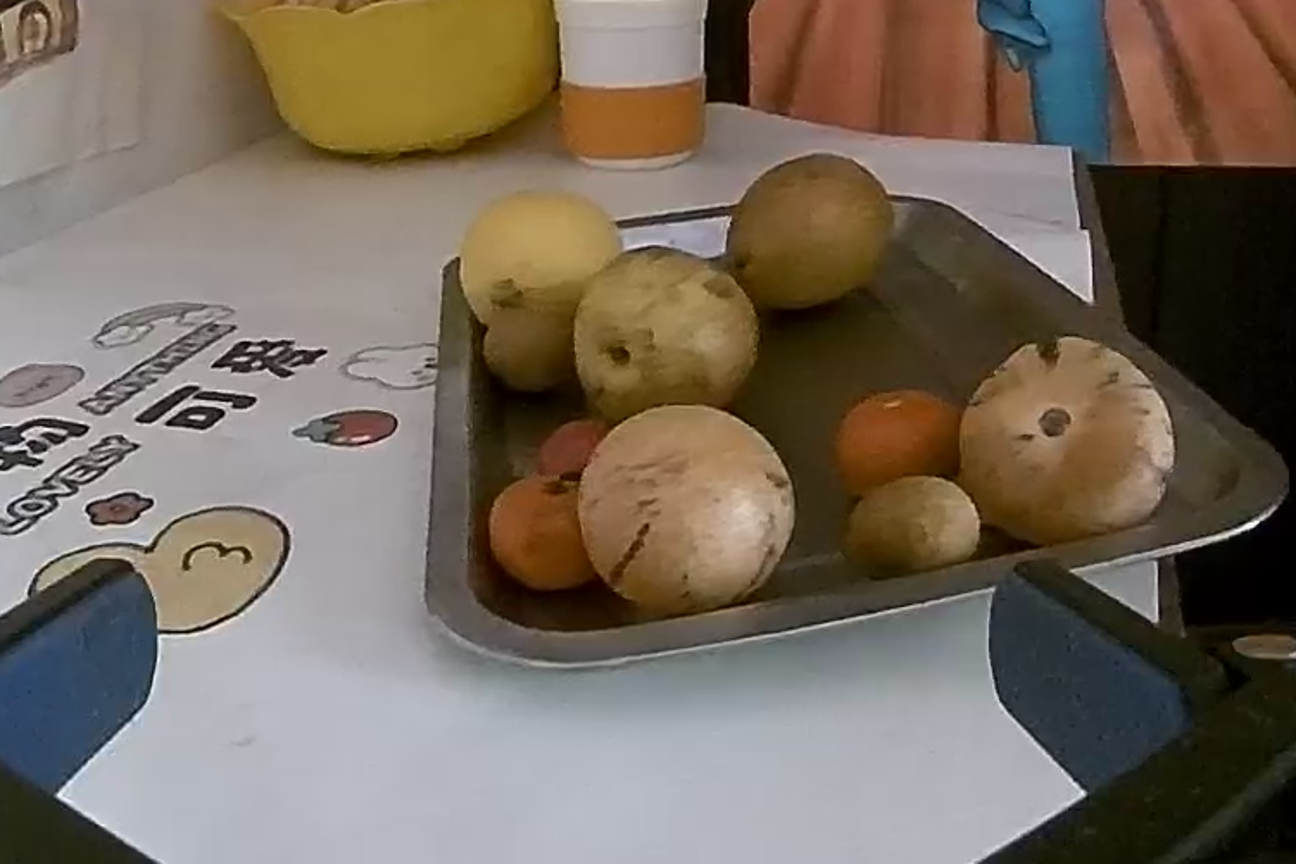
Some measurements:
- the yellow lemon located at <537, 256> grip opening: 5 centimeters
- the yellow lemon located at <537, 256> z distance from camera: 42 centimeters
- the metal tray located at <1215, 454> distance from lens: 29 centimeters
